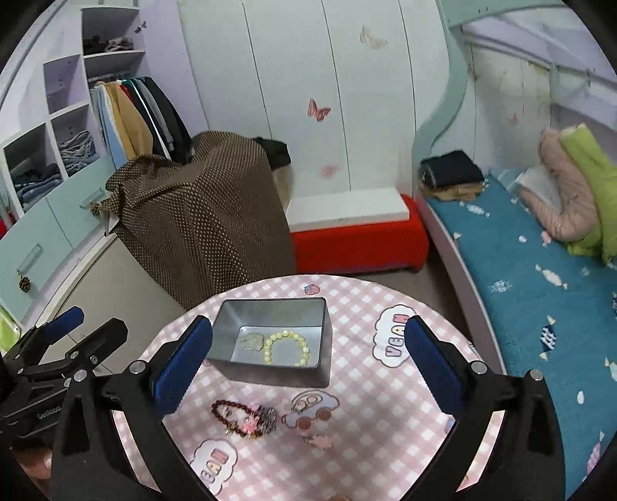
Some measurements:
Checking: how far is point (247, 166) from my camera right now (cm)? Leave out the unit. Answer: 81.5
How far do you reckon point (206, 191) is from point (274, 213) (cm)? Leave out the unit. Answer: 40.9
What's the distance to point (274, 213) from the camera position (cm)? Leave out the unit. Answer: 101.0
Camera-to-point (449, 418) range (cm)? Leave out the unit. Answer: 18.2
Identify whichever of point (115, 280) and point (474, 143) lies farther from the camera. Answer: point (474, 143)
